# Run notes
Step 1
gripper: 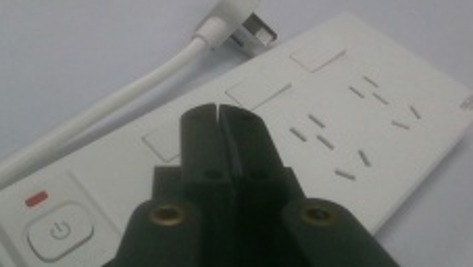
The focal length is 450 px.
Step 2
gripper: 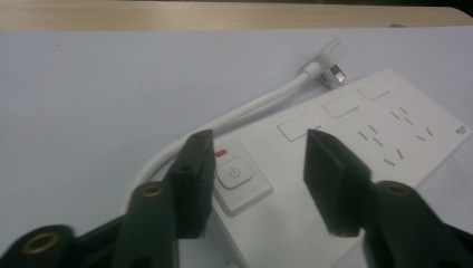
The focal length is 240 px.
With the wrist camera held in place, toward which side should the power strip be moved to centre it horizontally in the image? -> Left.
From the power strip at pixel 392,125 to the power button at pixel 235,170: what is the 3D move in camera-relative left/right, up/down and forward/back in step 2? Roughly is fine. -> Left 116 millimeters, down 26 millimeters, back 49 millimeters.
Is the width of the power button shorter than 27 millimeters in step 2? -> Yes.
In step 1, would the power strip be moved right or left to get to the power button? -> Left.
